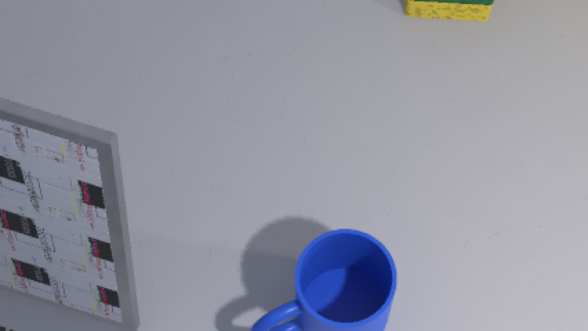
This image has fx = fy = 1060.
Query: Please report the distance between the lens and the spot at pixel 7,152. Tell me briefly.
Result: 0.617 meters from the camera.
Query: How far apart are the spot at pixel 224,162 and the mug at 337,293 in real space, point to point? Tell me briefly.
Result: roughly 0.134 meters
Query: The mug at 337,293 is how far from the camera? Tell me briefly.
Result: About 0.769 meters from the camera.
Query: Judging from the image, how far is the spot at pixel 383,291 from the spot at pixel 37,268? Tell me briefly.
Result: roughly 0.237 meters
